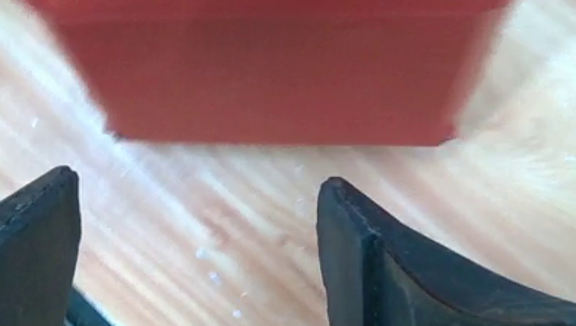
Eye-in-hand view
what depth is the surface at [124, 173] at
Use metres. 0.263 meters
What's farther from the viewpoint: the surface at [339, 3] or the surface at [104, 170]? the surface at [104, 170]
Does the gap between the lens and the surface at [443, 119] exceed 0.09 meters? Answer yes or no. yes
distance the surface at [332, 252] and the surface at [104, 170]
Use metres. 0.167 meters
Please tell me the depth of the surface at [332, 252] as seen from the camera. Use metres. 0.121 meters
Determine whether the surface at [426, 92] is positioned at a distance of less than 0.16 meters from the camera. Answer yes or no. no
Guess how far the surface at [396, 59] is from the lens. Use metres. 0.183 meters
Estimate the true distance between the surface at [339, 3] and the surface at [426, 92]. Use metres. 0.052 meters
